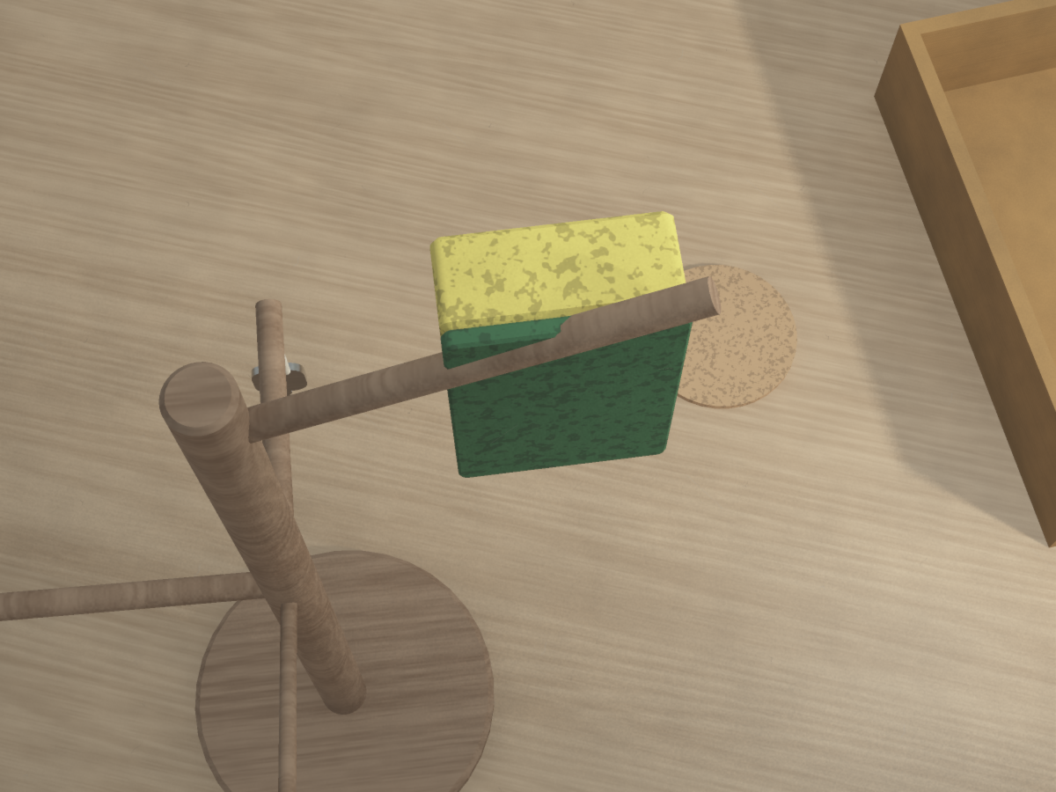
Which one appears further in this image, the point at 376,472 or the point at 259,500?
the point at 376,472

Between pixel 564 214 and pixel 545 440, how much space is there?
1.501ft

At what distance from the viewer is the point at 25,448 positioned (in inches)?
35.67

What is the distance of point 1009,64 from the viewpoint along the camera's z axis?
0.982 metres

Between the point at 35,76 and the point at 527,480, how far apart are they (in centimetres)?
40.5

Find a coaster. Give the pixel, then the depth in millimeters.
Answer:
[737,341], 928 millimeters

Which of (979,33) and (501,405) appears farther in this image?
(979,33)

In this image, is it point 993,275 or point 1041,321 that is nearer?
point 993,275

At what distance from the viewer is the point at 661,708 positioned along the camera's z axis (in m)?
0.851

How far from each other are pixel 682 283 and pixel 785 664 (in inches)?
18.25

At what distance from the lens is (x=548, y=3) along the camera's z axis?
102.2 centimetres

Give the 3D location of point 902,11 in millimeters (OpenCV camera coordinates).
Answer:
(237, -244, 1020)

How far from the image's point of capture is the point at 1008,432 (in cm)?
90.4

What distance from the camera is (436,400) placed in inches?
36.13

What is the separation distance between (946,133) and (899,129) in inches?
2.69

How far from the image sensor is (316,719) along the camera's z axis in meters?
0.834

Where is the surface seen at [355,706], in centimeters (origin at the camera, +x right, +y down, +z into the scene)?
(-8.9, 16.0, 82.7)

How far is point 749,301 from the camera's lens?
937 mm
